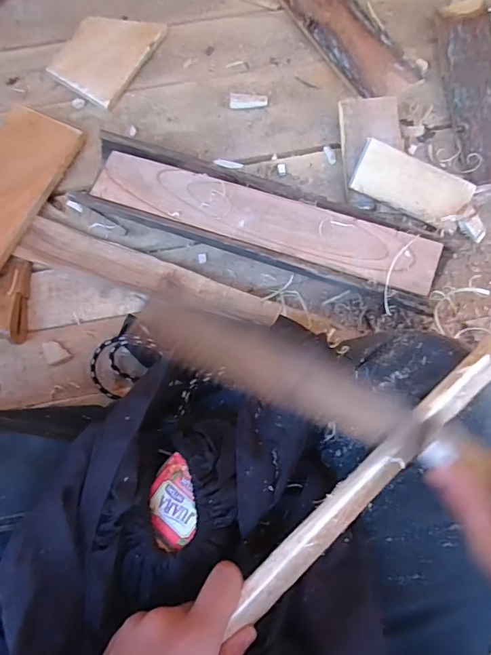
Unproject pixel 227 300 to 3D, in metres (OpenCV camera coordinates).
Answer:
(-0.021, -0.031, 0.513)

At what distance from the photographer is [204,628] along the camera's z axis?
245 millimetres

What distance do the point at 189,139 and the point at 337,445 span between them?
427 millimetres

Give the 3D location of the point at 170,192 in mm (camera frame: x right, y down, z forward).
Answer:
(-84, -151, 497)

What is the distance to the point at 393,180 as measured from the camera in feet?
1.738

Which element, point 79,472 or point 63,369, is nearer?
point 79,472

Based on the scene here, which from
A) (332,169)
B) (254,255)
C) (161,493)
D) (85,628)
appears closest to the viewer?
(85,628)

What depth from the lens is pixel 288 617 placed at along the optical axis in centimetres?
28.6

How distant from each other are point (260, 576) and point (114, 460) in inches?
4.90

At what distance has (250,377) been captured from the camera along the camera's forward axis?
0.491 meters

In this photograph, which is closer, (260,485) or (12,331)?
(260,485)

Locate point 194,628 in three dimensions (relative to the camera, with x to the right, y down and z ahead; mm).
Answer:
(-28, 166, 244)

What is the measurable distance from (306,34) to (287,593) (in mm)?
648

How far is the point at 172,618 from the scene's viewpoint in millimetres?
248

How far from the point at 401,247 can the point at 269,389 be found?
0.681ft

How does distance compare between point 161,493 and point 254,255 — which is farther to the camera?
point 254,255

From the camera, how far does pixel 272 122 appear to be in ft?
1.888

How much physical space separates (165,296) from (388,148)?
312 millimetres

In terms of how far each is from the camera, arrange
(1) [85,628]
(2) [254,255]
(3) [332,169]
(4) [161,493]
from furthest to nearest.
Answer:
(3) [332,169] > (2) [254,255] > (4) [161,493] > (1) [85,628]

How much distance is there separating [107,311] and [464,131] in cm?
49.2

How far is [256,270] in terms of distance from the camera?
0.540 metres

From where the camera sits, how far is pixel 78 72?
1.870 feet

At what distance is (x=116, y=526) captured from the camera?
0.299 meters
